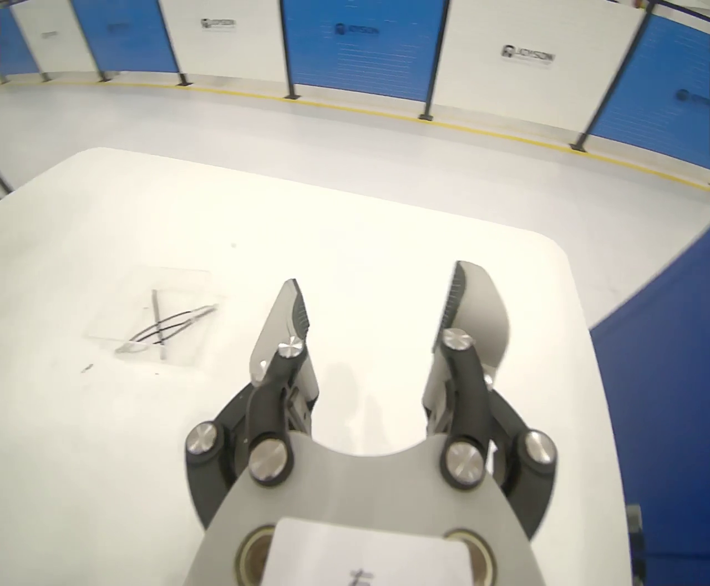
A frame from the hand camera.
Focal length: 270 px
Operator: between the point at (579, 322) and the point at (503, 93) which is further from camera
Robot: The point at (503, 93).
Operator: Is the point at (200, 55) or the point at (360, 258) the nearer one?
Robot: The point at (360, 258).
Operator: Where along the depth axis is the point at (347, 384), counting from the camera? No need to be exact. Don't use digits.
Robot: Twenty-five centimetres.
Operator: Checking: how far is the point at (171, 66) from my camera right now? No need to be exact. Don't use digits.
Robot: Two hundred seventy-six centimetres.
Operator: what is distance of the point at (346, 186) to the camera
No need to be exact. Don't use digits.
Robot: One hundred seventy-two centimetres.
